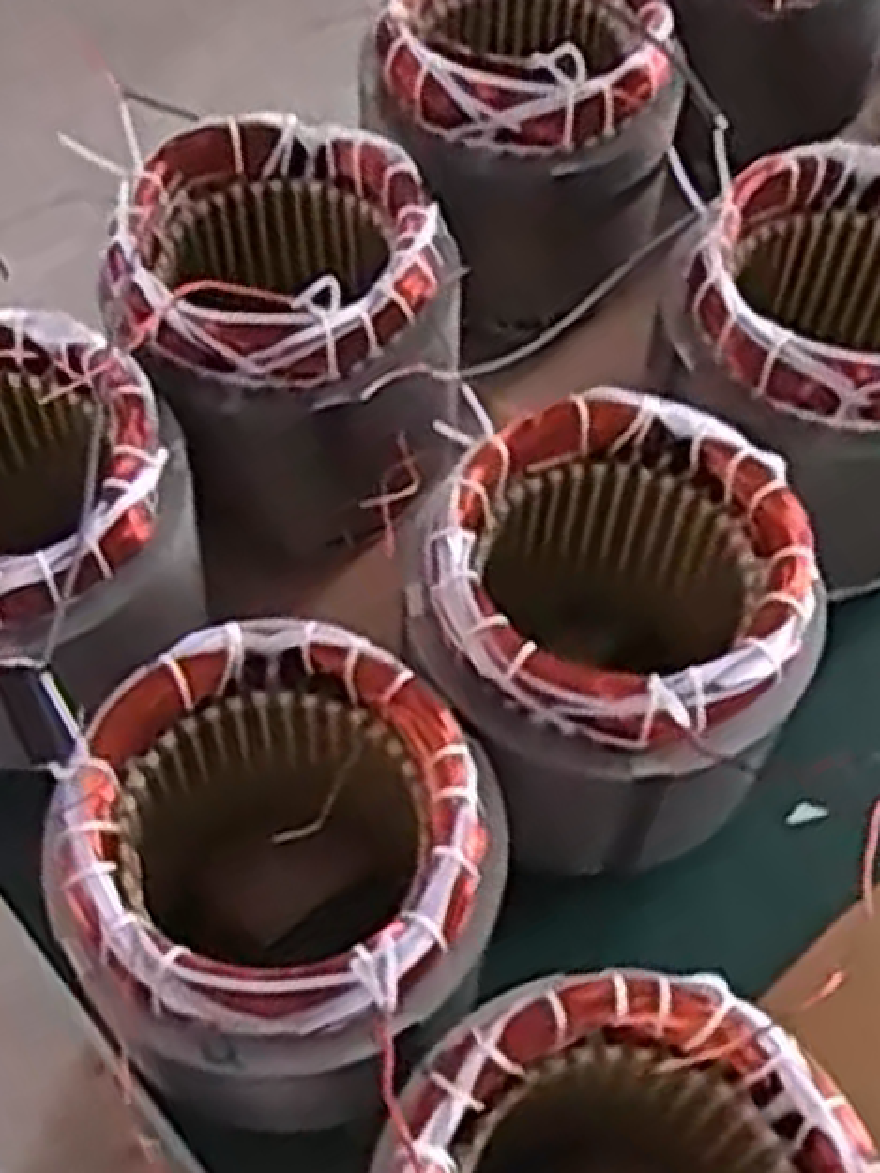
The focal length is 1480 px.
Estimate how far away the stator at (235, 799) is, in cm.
55.3
